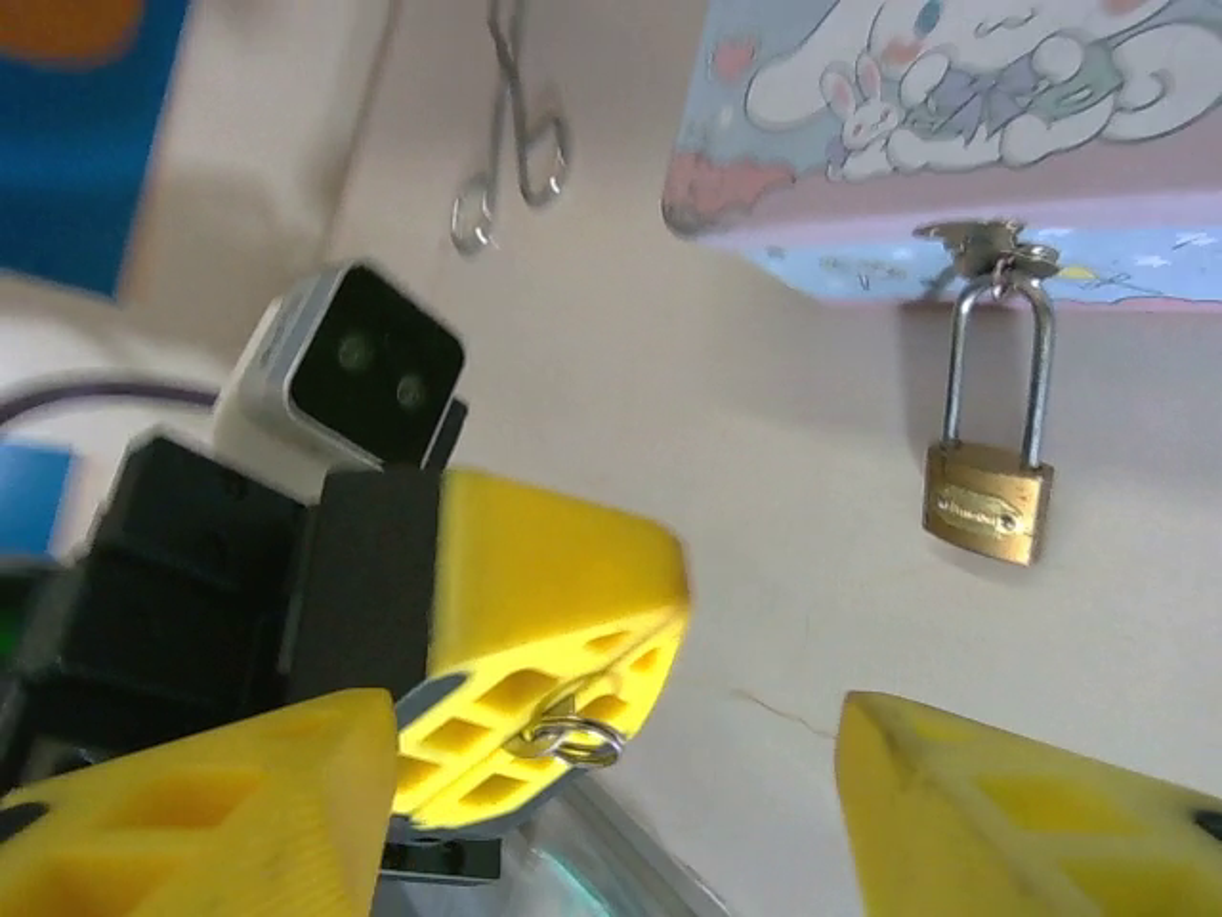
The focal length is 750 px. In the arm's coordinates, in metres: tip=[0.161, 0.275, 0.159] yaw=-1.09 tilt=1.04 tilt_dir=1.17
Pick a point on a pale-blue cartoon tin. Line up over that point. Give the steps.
Pale-blue cartoon tin: at (917, 115)
Where the gripper would land: (1042, 695)
Offset right in the image ≈ 0.016 m, after correcting for the viewing angle (in raw pixels, the point is left of the landing spot)
Offset up in the image ≈ 0.122 m
Image right, in the arm's axes = (cos(yaw), sin(yaw)) = (cos(-1.09), sin(-1.09)) = (0.462, -0.887)
Image up, in the arm's axes = (-sin(yaw), cos(yaw)) = (0.887, 0.462)
Move = offset right * image right + offset up * image up = 0.016 * (0.462, -0.887) + 0.122 * (0.887, 0.462) = (0.116, 0.042) m
Goal = tip + move = (0.161, 0.275) + (0.116, 0.042) = (0.277, 0.317) m
Length of the move = sqrt(0.116^2 + 0.042^2) = 0.123 m
Lined up before the move (within 0.02 m)? 0.123 >= 0.02, so no
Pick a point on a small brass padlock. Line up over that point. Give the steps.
Small brass padlock: at (988, 501)
Where the gripper would land: (1042, 695)
Offset right in the image ≈ -0.001 m
Offset up in the image ≈ 0.048 m
Image right, in the arm's axes = (cos(yaw), sin(yaw)) = (cos(-1.09), sin(-1.09)) = (0.462, -0.887)
Image up, in the arm's axes = (-sin(yaw), cos(yaw)) = (0.887, 0.462)
Move = offset right * image right + offset up * image up = -0.001 * (0.462, -0.887) + 0.048 * (0.887, 0.462) = (0.042, 0.023) m
Goal = tip + move = (0.161, 0.275) + (0.042, 0.023) = (0.203, 0.298) m
Length of the move = sqrt(0.042^2 + 0.023^2) = 0.048 m
Lined up before the move (within 0.02 m)? 0.048 >= 0.02, so no
